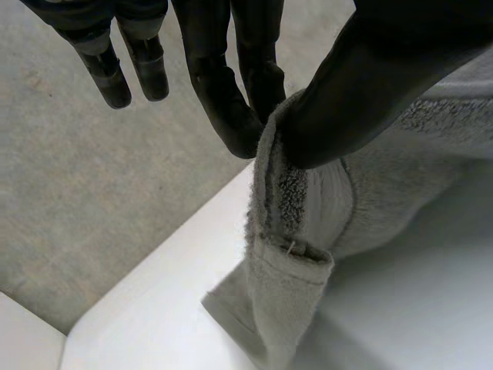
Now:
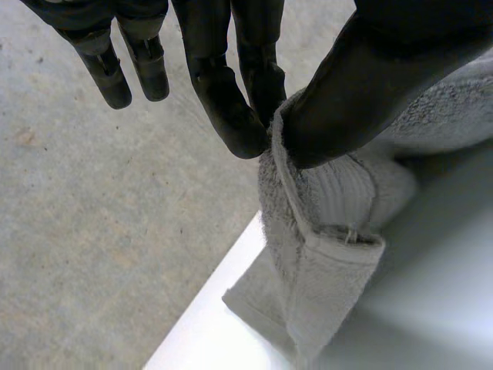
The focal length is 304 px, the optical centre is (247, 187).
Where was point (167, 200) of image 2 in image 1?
[153, 159]
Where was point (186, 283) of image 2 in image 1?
[157, 230]
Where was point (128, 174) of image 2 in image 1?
[122, 131]
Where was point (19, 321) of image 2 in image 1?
[17, 237]
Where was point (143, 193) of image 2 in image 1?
[133, 150]
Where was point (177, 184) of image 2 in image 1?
[164, 147]
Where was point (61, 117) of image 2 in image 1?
[67, 68]
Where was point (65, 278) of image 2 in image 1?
[57, 210]
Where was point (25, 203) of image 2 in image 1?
[28, 141]
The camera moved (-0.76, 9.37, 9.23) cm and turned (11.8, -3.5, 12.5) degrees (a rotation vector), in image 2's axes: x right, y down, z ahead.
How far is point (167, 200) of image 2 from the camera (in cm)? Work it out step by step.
Match in image 1: (153, 159)
Lens distortion: small
Corrected for the turn = (153, 159) rotated by (-11.8, 3.5, -12.5) degrees = (175, 240)
Parallax in y = 240 − 200 = 40 px
Pixels from centre = 240 − 187 = 53 px
Depth = (focal length × move down − pixels from centre × move ahead) ÷ parallax = (304 × 9.37 − 53 × 9.23) ÷ 40 = (2848.48 − 489.19) ÷ 40 = 2359.29 ÷ 40 = 59.0 cm
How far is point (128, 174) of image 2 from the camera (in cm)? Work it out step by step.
Match in image 1: (122, 131)
Lens distortion: small
Corrected for the turn = (122, 131) rotated by (-11.8, 3.5, -12.5) degrees = (142, 220)
Parallax in y = 220 − 174 = 46 px
Pixels from centre = 220 − 187 = 33 px
Depth = (focal length × move down − pixels from centre × move ahead) ÷ parallax = (304 × 9.37 − 33 × 9.23) ÷ 46 = (2848.48 − 304.59) ÷ 46 = 2543.89 ÷ 46 = 55.3 cm
